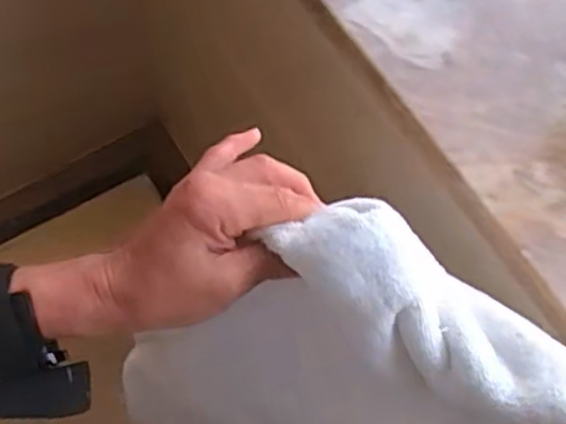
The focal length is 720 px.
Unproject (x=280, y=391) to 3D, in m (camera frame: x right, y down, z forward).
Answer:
(-0.002, 0.114, 0.462)

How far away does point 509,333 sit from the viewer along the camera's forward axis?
379 millimetres

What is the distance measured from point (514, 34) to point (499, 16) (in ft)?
0.08

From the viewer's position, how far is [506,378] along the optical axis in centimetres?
36.3

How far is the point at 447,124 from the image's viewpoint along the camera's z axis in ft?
2.07

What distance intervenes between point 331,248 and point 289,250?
0.03 metres

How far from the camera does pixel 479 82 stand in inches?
25.61

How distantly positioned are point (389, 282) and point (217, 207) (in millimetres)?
100

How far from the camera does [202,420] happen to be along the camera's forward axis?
1.743 feet

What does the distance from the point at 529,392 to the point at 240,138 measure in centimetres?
23.1

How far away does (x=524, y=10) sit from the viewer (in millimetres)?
691

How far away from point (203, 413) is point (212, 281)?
0.18m

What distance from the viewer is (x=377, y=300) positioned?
36.7 centimetres

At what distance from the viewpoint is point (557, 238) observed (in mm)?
602

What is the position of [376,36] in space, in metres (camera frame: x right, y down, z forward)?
(0.085, -0.160, 0.658)

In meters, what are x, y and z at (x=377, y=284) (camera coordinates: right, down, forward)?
(0.047, 0.036, 0.365)

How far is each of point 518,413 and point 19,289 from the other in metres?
0.27

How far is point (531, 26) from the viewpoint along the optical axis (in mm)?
682
